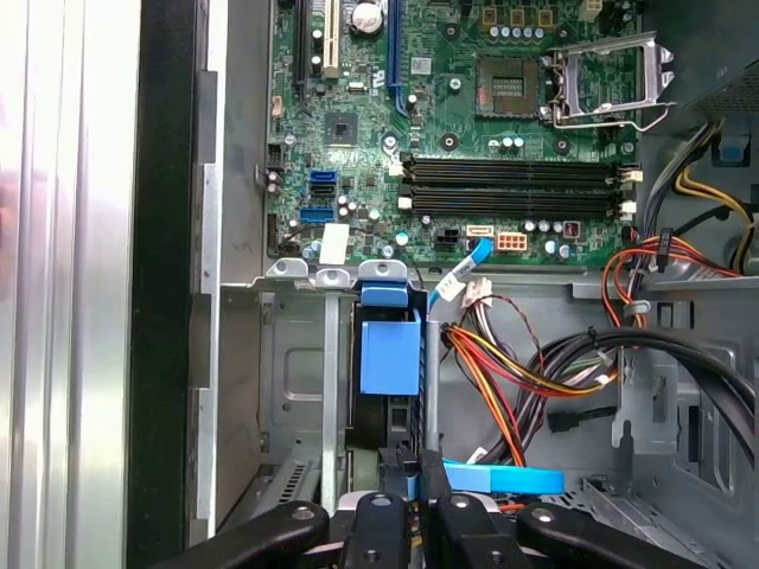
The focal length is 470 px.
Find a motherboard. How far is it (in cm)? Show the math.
Position in the image: (418, 136)
Edge pixels: (269, 131), (636, 134)
Apparent size = sqrt((636 - 269)**2 + (134 - 131)**2) = 367 px
True size ~ 24.4 cm
Distance from the camera = focal length * true size / apparent size = 470 * 24.4 / 367 = 31.2 cm
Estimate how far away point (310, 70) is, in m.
0.31
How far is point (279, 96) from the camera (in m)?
0.31
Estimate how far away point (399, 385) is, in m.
0.17
